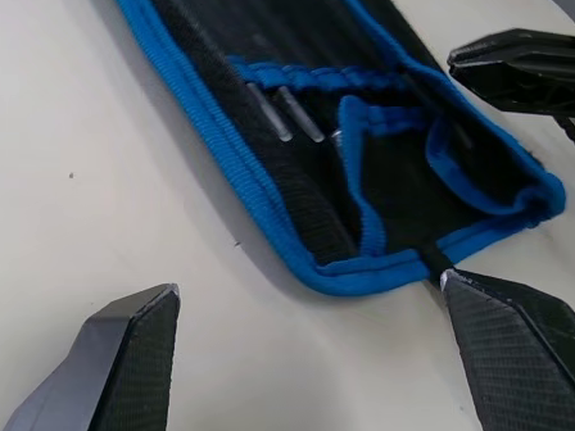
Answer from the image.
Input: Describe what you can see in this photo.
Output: An open black fabric case with blue trim lies on a pale surface, with a few slim metallic items tucked inside. Dark gripper fingers reach in from the bottom corners, and another dark pointed object is at the upper right. A few tiny dark specks are scattered on the surface.
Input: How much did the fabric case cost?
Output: I can't tell its price from the photo.
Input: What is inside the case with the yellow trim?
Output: The trim is blue, not yellow; slim metallic items are inside.
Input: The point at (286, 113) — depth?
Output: 17.9 cm
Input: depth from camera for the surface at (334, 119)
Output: 19.2 cm
